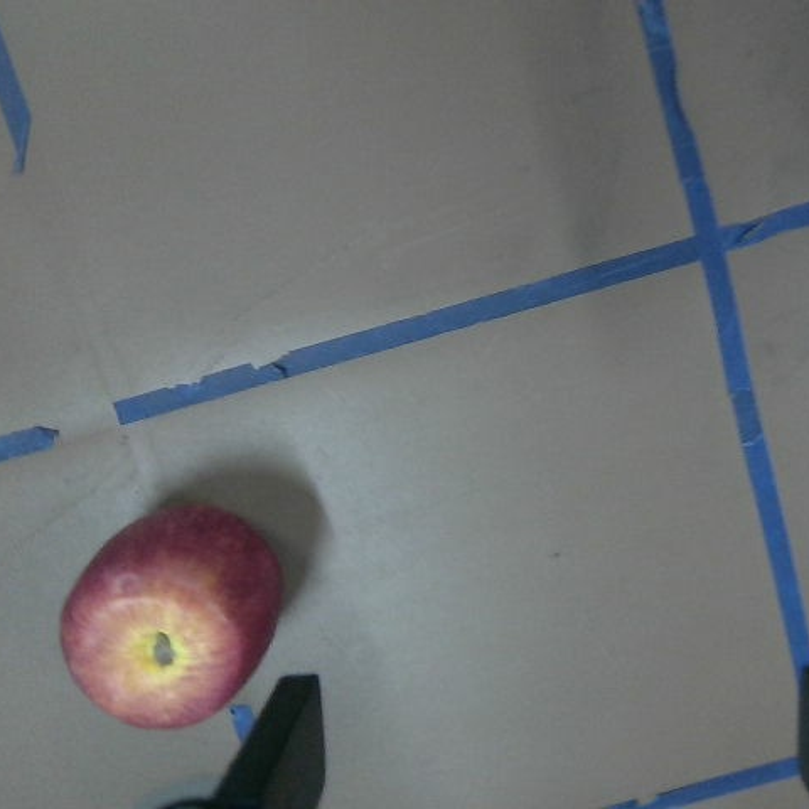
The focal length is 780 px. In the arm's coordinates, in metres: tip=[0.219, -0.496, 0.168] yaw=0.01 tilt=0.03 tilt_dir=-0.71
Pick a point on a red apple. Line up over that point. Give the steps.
Red apple: at (174, 607)
Going straight down, the gripper lands at: (518, 491)
Error right in the picture ~ -0.121 m
Error up in the picture ~ -0.023 m
Picture right, in the arm's axes = (cos(yaw), sin(yaw)) = (cos(0.01), sin(0.01)) = (1.000, 0.010)
Picture up, in the arm's axes = (-sin(yaw), cos(yaw)) = (-0.010, 1.000)
Move = error right * picture right + error up * picture up = -0.121 * (1.000, 0.010) + (-0.023) * (-0.010, 1.000) = (-0.121, -0.024) m
New position = tip + move = (0.219, -0.496) + (-0.121, -0.024) = (0.098, -0.520) m
Distance to move = sqrt((-0.121)**2 + (-0.024)**2) = 0.123 m
Lined up already (within 0.02 m)? 0.123 >= 0.02, so no
